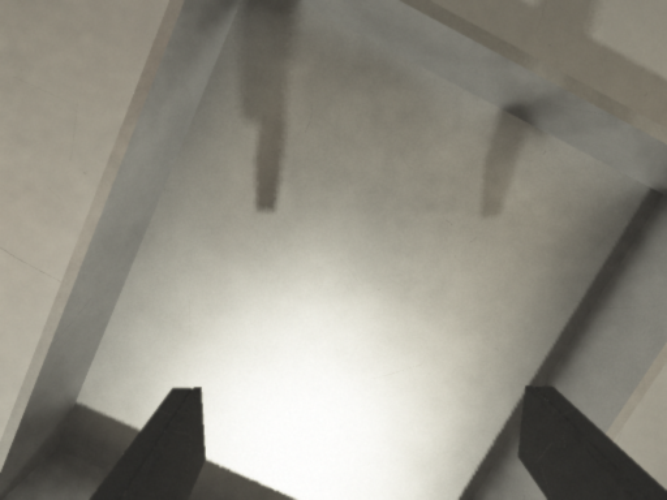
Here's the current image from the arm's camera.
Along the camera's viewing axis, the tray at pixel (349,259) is 7 in out.
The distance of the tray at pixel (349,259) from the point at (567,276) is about 4 in.
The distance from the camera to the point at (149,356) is 7 in.
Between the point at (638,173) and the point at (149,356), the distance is 9 in.
